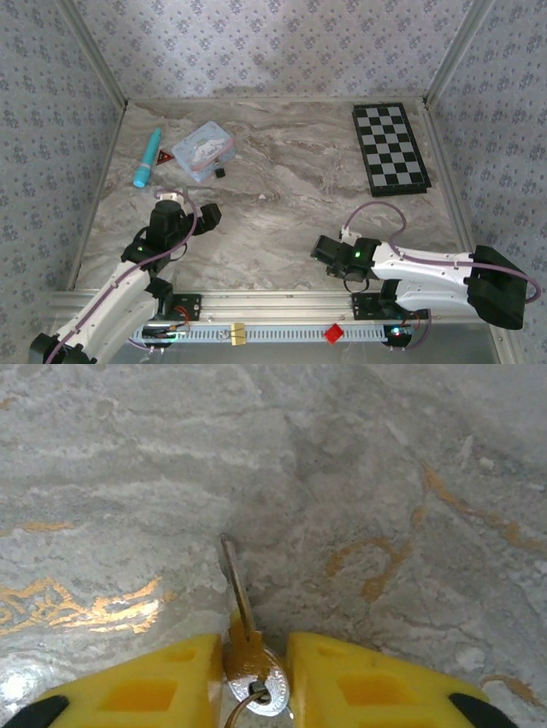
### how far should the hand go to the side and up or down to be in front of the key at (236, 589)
Left by 0.5 centimetres, then up by 1.5 centimetres.

